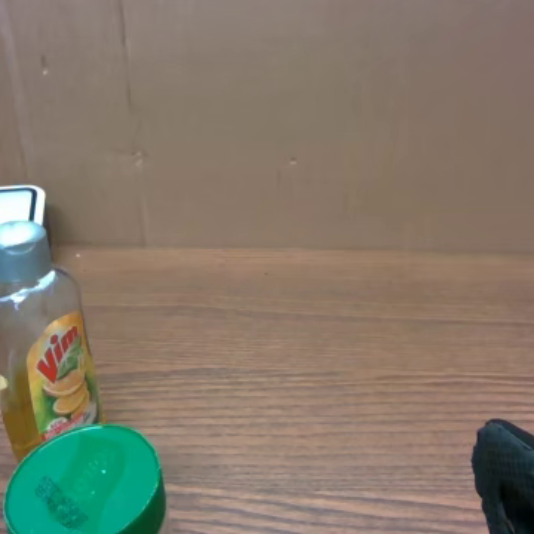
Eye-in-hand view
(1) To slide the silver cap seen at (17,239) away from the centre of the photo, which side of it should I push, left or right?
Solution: Right.
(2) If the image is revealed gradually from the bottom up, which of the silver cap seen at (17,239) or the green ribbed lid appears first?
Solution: The green ribbed lid.
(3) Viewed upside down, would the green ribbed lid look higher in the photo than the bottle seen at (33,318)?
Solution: Yes.
